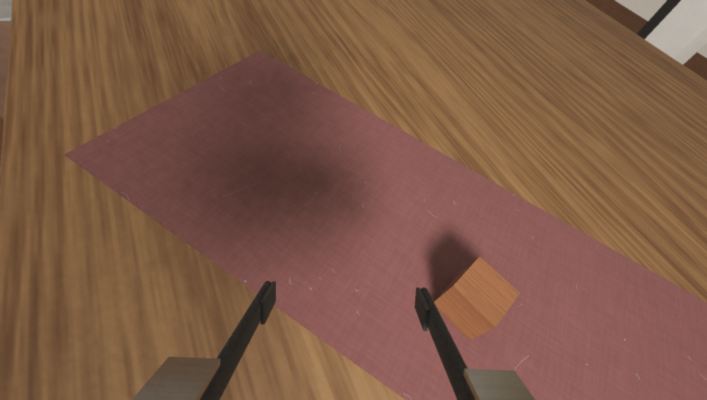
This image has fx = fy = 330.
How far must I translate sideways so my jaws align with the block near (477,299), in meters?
right 0.078
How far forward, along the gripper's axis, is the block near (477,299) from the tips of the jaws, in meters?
0.050
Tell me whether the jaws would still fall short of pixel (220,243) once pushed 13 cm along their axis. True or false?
false
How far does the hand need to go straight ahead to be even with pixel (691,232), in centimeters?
18.3
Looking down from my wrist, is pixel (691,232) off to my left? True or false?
false
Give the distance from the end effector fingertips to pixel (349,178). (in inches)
5.7
